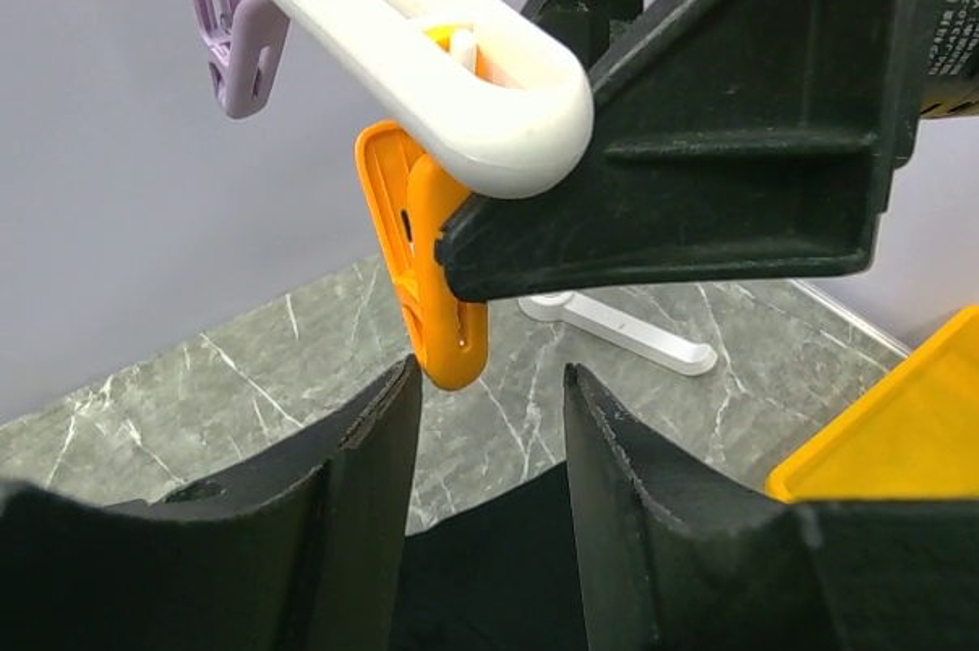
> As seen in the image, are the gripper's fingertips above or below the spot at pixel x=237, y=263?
The gripper's fingertips appear below the spot at pixel x=237, y=263 in the image.
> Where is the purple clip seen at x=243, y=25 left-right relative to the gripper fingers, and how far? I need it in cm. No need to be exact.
Maybe 7 cm to the left.
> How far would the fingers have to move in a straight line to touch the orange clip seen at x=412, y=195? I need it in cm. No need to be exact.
I'd put it at 5 cm.
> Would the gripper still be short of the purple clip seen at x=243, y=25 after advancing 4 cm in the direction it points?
Yes.
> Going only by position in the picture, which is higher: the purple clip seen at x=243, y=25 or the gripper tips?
The purple clip seen at x=243, y=25 is higher in the picture.
